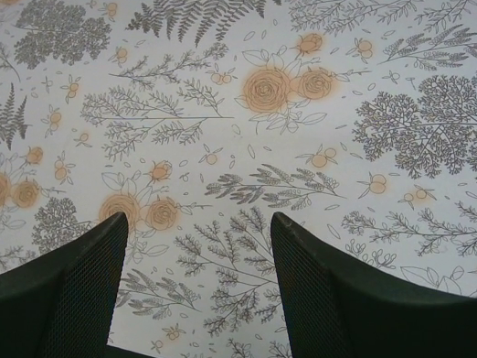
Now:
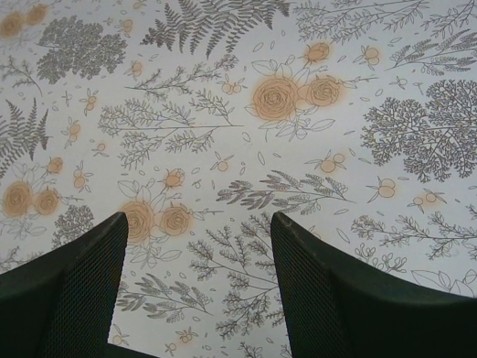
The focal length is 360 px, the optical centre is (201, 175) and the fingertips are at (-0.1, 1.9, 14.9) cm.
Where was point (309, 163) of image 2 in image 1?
[300, 157]
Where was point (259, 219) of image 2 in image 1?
[248, 214]
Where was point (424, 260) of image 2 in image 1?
[413, 256]
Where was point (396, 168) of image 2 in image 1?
[387, 164]
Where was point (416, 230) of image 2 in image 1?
[406, 226]
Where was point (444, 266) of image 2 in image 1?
[433, 263]
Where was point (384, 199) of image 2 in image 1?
[375, 194]
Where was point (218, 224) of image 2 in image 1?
[207, 219]
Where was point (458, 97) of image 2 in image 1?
[449, 93]
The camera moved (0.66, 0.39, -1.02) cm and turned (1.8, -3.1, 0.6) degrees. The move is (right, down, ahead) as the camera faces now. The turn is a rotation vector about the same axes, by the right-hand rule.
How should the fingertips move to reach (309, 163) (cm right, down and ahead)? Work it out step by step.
In image 1: (300, 157)
Lens distortion: small
Without the rotation = (300, 157) rotated by (-1.8, 3.1, -0.6) degrees = (321, 167)
Parallax in x = 321 - 309 = 12 px
Pixels from centre = 321 - 201 = 120 px
Depth = (focal length * move right - pixels from centre * move ahead) / parallax = (360 * 0.66 - 120 * (-1.02)) / 12 = (237.6 - (-122.4)) / 12 = 360 / 12 = 30.0 cm
Right of the camera = (x - centre x) * depth / focal length = (309 - 201) * 30.0 / 360 = 9.0 cm
Down from the camera = (y - centre y) * depth / focal length = (163 - 175) * 30.0 / 360 = -1.0 cm
From the fingertips = (right, down, depth) - fingertips = (9.0, -1.0, 30.0) - (-0.1, 1.9, 14.9) = (9.1, -2.9, 15.1) cm
Would the fingertips close on that exact spot? no
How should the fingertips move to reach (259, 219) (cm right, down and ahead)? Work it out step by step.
In image 1: (248, 214)
Lens distortion: small
Without the rotation = (248, 214) rotated by (-1.8, 3.1, -0.6) degrees = (269, 225)
Parallax in x = 269 - 259 = 10 px
Pixels from centre = 269 - 201 = 68 px
Depth = (focal length * move right - pixels from centre * move ahead) / parallax = (360 * 0.66 - 68 * (-1.02)) / 10 = (237.6 - (-69.36)) / 10 = 306.96 / 10 = 30.7 cm
Right of the camera = (x - centre x) * depth / focal length = (259 - 201) * 30.7 / 360 = 4.9 cm
Down from the camera = (y - centre y) * depth / focal length = (219 - 175) * 30.7 / 360 = 3.8 cm
From the fingertips = (right, down, depth) - fingertips = (4.9, 3.8, 30.7) - (-0.1, 1.9, 14.9) = (5.0, 1.9, 15.8) cm
Would the fingertips close on that exact spot? no
